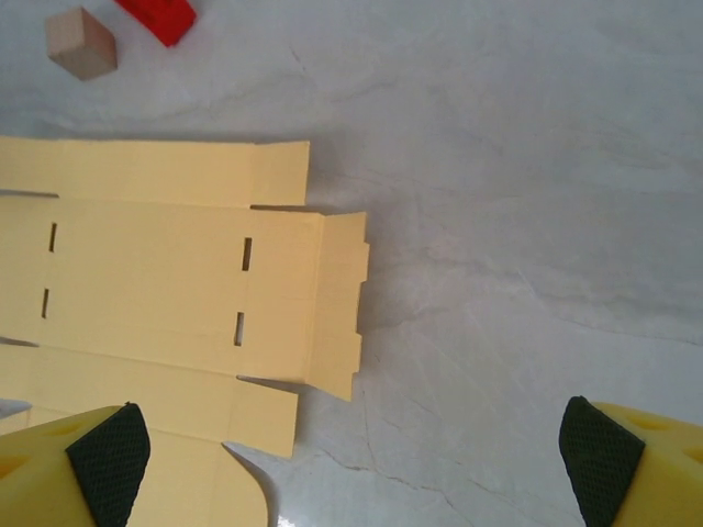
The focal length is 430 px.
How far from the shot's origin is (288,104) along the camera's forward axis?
277 mm

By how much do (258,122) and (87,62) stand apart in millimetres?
134

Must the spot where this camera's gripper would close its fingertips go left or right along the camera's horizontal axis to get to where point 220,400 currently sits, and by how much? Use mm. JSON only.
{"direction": "left", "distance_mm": 77}

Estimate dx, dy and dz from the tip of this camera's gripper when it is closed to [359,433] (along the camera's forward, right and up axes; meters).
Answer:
(0.146, 0.006, -0.058)

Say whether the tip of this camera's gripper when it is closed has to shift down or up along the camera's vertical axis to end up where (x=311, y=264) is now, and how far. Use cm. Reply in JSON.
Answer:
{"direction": "up", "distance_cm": 3.6}

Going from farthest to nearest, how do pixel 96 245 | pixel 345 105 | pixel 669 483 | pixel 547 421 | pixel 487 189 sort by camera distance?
1. pixel 96 245
2. pixel 345 105
3. pixel 487 189
4. pixel 547 421
5. pixel 669 483

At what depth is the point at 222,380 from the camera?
0.26m

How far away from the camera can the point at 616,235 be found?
226 mm

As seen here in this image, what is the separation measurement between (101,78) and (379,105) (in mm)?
208

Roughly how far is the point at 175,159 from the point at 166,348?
12.0 centimetres

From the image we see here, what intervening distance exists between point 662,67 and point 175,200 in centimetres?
29.4

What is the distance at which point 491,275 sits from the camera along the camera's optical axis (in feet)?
0.77

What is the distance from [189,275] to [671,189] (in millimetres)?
278

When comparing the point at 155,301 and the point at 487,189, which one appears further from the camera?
the point at 155,301

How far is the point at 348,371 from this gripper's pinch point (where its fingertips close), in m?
0.13

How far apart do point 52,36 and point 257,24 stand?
0.14m

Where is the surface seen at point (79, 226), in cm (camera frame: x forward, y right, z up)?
(29.3, -18.2, 2.6)

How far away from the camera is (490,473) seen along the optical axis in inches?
8.74

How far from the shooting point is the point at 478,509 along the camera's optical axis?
0.22 metres

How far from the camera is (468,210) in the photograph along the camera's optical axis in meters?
0.24

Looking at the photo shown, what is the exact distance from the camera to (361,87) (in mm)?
268

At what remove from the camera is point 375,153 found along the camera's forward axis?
26.0 cm

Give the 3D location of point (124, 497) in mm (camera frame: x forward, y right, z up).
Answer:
(86, -45, -47)

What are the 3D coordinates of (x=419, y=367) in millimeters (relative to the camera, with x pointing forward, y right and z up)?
(237, 40, -56)

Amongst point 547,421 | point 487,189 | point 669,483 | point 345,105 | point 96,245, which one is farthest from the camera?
point 96,245

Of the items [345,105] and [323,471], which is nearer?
[323,471]

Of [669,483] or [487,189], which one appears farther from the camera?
[487,189]
